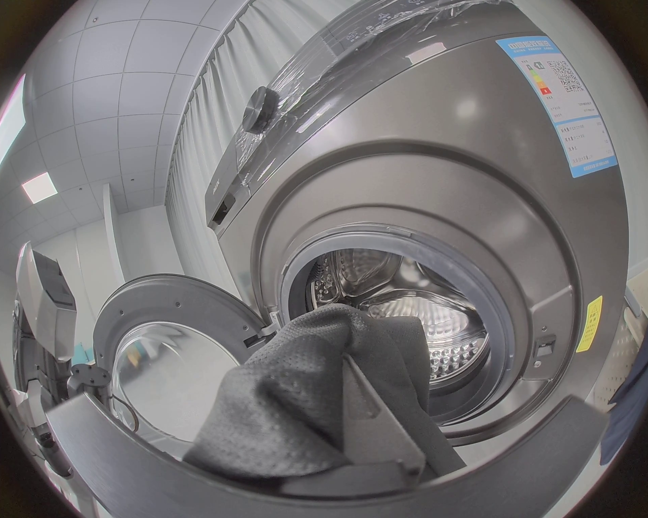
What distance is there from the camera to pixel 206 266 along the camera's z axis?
2.00 meters

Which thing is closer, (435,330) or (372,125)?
(372,125)

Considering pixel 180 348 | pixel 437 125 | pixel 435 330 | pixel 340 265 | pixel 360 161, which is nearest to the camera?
pixel 437 125

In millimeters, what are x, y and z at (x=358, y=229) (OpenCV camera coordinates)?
(32, -28, 160)

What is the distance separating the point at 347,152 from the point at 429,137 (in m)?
0.07

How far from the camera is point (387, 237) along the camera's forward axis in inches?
5.63

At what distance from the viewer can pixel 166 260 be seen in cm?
300.1

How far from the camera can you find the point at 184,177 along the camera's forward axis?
1.83 metres

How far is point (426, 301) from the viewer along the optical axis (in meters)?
0.42

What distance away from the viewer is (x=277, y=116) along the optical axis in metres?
0.15

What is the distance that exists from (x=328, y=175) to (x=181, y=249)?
3.87 metres

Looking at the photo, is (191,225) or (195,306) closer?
(195,306)

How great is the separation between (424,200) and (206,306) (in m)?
0.34

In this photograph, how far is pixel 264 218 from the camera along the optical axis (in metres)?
0.23

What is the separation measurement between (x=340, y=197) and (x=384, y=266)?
0.34 meters

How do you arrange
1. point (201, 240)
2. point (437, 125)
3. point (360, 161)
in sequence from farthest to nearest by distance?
point (201, 240), point (360, 161), point (437, 125)

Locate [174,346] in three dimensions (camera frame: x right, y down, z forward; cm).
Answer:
(-26.0, 15.3, 22.8)

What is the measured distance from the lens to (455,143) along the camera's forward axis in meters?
0.09

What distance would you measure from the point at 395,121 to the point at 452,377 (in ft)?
1.13

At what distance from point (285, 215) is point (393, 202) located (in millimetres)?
135

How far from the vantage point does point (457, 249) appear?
0.12 m

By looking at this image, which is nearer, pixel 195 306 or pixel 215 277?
pixel 195 306

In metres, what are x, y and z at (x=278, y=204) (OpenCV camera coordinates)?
(-0.058, -0.069, 0.215)
